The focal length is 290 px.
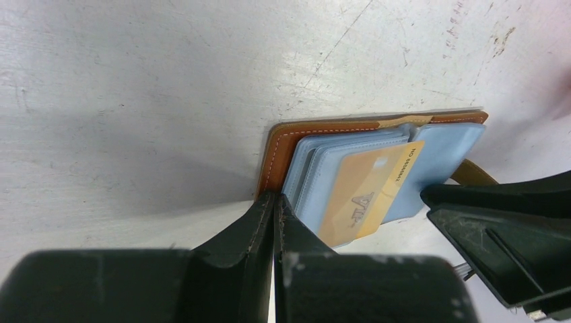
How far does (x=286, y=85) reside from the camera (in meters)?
0.113

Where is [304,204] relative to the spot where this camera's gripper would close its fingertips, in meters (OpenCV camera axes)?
(0.016, 0.004, 0.004)

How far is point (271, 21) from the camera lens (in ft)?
0.307

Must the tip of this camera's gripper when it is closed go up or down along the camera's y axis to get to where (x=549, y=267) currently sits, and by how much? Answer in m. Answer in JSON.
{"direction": "down", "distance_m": 0.047}

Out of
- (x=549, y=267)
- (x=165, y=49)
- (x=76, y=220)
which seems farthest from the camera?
(x=549, y=267)

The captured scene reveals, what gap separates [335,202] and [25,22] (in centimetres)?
14.1

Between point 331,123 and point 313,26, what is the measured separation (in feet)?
0.149

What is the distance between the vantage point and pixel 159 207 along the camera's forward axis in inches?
4.99

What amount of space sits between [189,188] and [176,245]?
0.133 ft

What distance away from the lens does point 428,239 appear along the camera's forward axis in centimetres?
35.7

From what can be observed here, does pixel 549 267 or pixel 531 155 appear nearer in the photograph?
pixel 549 267

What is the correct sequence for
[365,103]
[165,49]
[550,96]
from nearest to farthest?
[165,49], [365,103], [550,96]

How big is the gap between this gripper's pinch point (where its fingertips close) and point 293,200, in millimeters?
10

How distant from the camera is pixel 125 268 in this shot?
3.1 centimetres

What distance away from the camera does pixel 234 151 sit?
12.4 centimetres

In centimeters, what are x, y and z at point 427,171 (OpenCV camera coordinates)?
(9.7, 0.5, 19.7)

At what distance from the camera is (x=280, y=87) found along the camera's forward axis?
112 millimetres

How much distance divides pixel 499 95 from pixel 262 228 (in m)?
0.192

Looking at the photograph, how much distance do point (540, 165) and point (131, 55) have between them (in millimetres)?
454

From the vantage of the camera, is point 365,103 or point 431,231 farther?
point 431,231

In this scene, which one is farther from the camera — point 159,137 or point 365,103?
point 365,103

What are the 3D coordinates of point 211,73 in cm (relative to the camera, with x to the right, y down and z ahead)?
(-2.4, -3.1, 9.6)

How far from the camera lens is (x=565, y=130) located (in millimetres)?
306

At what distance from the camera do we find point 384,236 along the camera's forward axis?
0.279 meters

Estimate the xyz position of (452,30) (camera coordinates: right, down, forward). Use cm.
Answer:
(7.8, -6.2, 13.2)

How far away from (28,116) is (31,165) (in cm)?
1.8

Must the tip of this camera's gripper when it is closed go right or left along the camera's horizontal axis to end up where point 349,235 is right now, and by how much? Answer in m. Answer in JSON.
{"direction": "right", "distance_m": 0.050}
